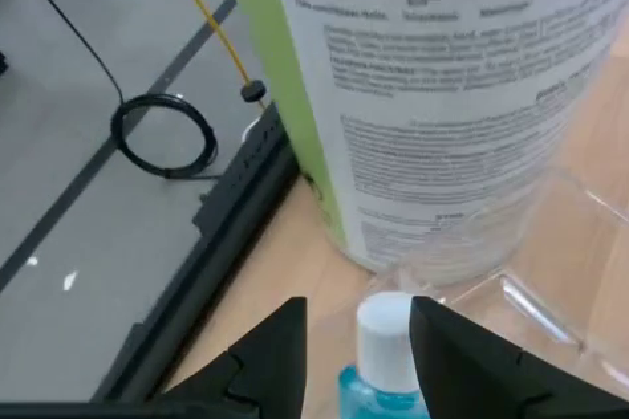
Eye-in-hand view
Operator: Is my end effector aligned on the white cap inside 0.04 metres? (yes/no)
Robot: Yes
